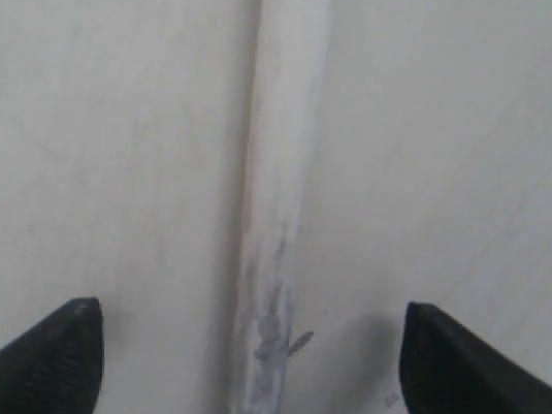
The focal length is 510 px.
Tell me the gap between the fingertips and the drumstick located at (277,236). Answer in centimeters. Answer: 2.5 cm
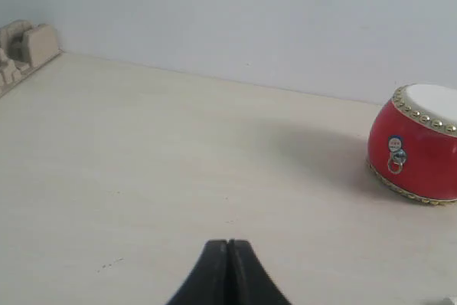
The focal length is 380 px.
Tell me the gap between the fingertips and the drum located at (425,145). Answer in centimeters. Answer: 35.6 cm
